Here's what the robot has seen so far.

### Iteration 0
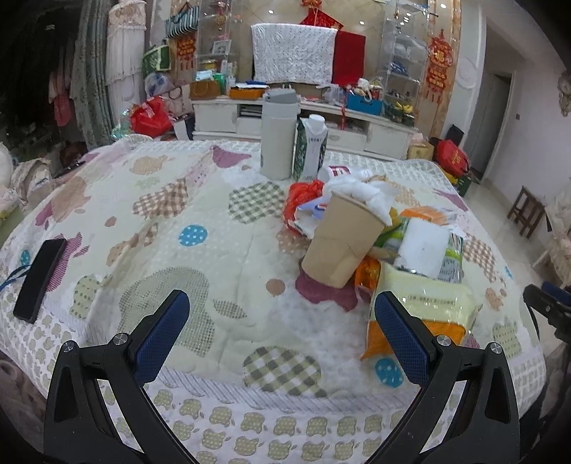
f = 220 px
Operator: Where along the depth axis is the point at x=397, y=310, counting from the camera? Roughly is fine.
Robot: Somewhere near 9 centimetres.
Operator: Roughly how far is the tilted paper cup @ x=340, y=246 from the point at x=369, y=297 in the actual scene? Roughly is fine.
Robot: Roughly 8 centimetres in a straight line.
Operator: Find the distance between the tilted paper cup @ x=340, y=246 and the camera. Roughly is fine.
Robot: Roughly 21 centimetres.

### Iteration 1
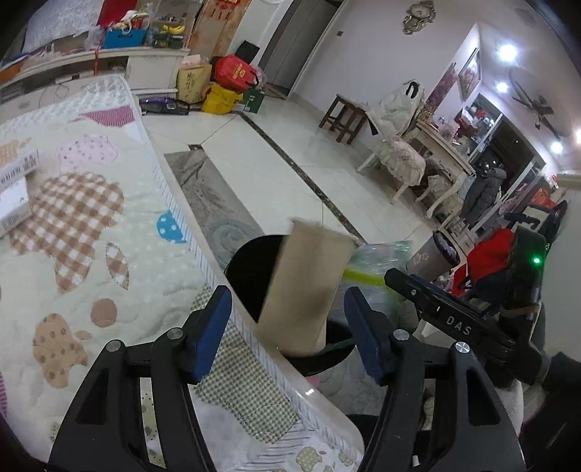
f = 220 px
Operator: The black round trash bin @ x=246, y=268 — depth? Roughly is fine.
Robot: Around 31 centimetres.
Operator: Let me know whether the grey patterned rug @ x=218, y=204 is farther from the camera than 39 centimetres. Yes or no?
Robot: yes
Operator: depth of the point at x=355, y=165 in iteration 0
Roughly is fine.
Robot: Roughly 52 centimetres.
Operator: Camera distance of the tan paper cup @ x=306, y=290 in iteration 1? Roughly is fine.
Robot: Close to 13 centimetres.

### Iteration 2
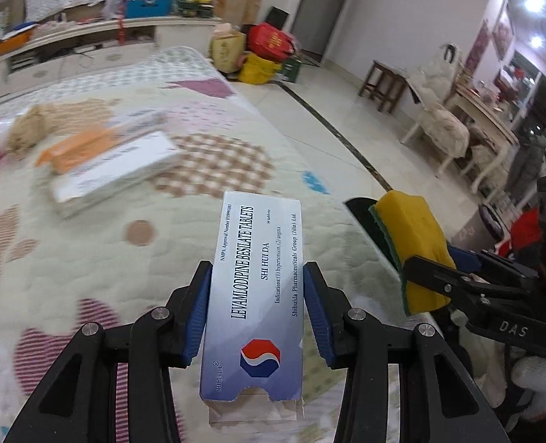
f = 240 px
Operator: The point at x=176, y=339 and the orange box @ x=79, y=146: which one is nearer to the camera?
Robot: That's the point at x=176, y=339.
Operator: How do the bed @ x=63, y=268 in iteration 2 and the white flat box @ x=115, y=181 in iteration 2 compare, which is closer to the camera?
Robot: Should be the bed.
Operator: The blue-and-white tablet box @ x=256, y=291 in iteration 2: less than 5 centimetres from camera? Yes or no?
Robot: no
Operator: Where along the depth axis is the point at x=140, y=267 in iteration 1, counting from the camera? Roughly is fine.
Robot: Close to 14 centimetres.
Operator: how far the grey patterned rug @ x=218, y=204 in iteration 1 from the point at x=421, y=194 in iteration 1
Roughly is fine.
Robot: Looks like 238 centimetres.
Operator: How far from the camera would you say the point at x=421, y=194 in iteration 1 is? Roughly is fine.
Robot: About 231 centimetres.
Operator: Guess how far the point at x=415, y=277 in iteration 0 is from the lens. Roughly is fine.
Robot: I'd say 18 centimetres.
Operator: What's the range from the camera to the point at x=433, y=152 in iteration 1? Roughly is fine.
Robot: Roughly 195 centimetres.
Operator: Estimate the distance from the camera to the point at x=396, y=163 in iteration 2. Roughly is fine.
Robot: Around 156 centimetres.
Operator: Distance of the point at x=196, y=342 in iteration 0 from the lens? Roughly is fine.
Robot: Close to 18 centimetres.
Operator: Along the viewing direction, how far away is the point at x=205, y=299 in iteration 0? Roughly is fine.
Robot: Approximately 22 centimetres.
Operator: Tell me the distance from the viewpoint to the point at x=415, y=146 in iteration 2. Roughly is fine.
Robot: About 194 centimetres.
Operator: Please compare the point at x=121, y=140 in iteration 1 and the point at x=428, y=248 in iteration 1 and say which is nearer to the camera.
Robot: That's the point at x=121, y=140 in iteration 1.
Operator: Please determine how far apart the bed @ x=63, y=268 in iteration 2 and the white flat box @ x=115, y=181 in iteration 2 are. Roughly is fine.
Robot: approx 9 centimetres
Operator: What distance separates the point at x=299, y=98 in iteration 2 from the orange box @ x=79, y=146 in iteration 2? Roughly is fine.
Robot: ~186 centimetres
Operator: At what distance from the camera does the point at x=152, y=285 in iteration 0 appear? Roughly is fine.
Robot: Looks like 22 centimetres.
